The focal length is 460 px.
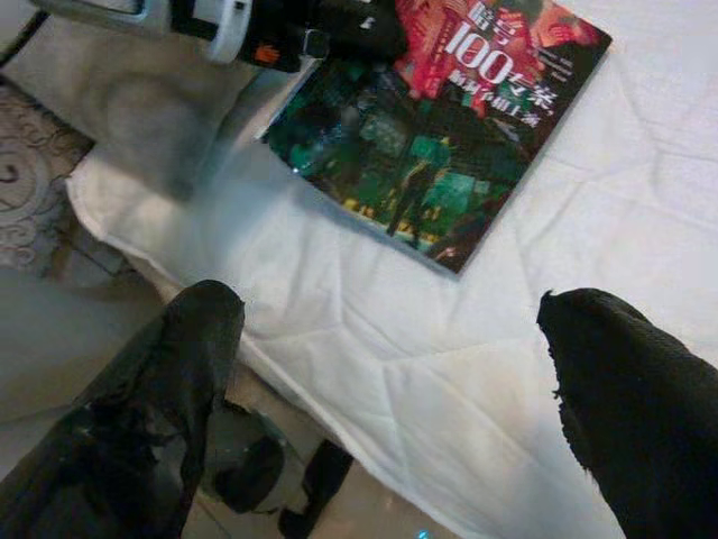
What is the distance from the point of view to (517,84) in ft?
0.909

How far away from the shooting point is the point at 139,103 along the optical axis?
12.06 inches

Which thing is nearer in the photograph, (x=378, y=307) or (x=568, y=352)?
(x=568, y=352)

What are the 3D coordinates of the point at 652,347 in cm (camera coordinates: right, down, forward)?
(4.6, 1.3, 7.1)

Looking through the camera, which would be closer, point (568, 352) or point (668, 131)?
point (568, 352)

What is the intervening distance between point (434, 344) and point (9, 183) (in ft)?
1.305

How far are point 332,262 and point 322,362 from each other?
0.061 metres

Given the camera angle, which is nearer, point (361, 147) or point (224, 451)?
point (361, 147)

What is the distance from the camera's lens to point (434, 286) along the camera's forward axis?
9.81 inches

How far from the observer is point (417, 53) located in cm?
28.6

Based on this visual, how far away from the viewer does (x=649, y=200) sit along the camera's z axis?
0.773ft

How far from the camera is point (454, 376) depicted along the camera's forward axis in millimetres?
233

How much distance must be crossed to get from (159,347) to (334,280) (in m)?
0.208

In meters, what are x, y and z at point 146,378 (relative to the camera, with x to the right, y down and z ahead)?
(-0.030, 0.016, 0.064)

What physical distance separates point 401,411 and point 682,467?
19.6 centimetres

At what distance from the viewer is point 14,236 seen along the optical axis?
41.9 cm

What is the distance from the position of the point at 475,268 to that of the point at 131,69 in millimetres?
256

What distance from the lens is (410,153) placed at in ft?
0.912

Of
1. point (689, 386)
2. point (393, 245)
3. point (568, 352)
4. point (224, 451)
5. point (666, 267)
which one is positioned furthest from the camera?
point (224, 451)

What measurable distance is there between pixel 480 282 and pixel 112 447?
208 millimetres

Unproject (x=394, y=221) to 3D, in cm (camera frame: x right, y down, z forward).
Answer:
(2.1, -2.7, 27.0)

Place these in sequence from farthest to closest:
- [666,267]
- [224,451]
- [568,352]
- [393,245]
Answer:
[224,451]
[393,245]
[666,267]
[568,352]

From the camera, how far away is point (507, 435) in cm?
21.7
